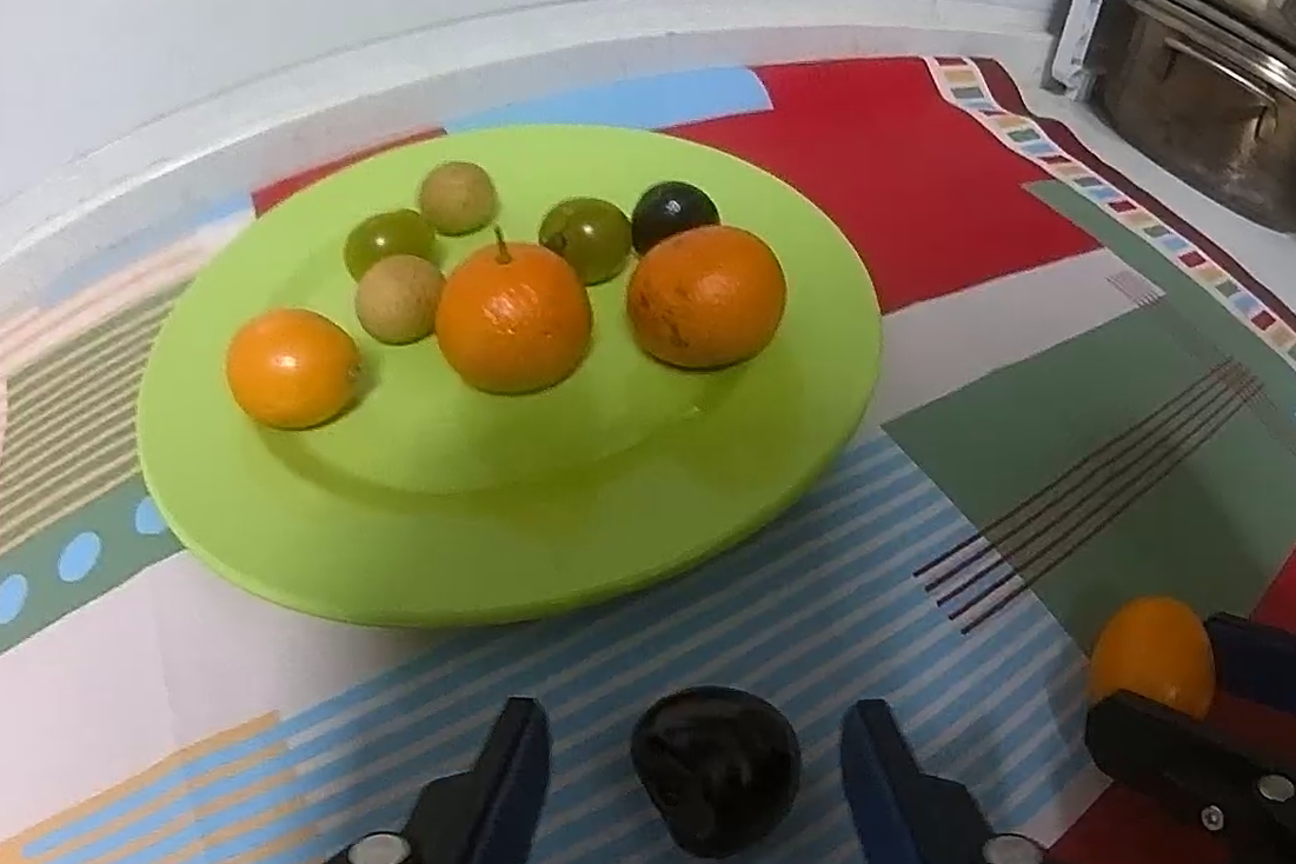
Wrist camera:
Input: Moving the green plate at pixel 444,505 away from the photo's centre by pushing: which side is the pusher on, right or left?
Output: Right.
Input: After a pan to centre the green plate at pixel 444,505 that goes twice as far as needed, on which side of centre does the green plate at pixel 444,505 end up, right or left?
Output: Right.
